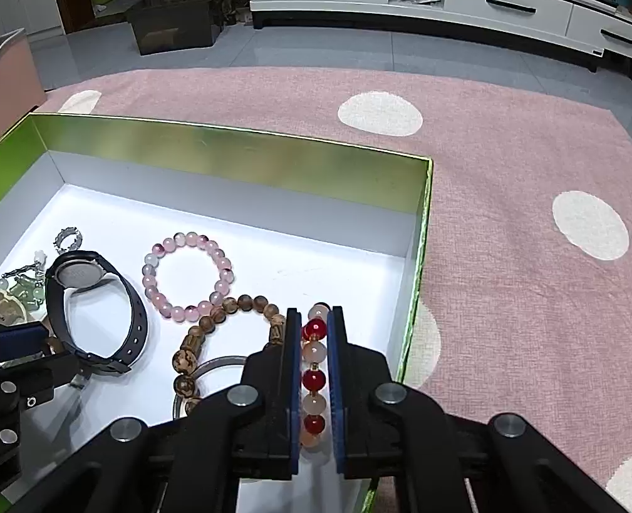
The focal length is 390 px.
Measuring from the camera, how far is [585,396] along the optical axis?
0.160 m

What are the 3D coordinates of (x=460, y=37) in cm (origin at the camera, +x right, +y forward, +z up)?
(64.2, 141.9, 95.3)

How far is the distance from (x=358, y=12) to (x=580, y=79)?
1055 millimetres

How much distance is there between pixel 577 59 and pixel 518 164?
1746 millimetres

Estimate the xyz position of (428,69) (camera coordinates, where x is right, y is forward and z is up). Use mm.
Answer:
(417, 1254, 678)

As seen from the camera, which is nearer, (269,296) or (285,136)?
(285,136)

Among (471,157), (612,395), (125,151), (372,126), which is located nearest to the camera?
(612,395)

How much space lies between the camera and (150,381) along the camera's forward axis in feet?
0.572

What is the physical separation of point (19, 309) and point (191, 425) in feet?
0.602

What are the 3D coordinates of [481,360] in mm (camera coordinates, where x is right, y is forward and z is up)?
(84, 180, -54)

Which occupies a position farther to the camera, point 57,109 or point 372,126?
point 57,109

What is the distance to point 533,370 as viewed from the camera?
0.173 metres

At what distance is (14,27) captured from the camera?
178.0 centimetres

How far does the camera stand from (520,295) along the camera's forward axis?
201mm

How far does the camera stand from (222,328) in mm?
193

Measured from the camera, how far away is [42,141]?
0.227 m

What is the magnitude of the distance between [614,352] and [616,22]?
6.145 ft

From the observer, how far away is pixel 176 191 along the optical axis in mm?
226

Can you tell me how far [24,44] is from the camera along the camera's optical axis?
30.3 centimetres

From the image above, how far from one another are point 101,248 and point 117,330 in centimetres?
6.5

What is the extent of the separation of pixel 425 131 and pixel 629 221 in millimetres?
189

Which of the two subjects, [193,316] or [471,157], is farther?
[471,157]

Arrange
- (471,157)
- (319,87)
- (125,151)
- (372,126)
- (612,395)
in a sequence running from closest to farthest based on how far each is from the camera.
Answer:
(612,395) < (125,151) < (471,157) < (372,126) < (319,87)
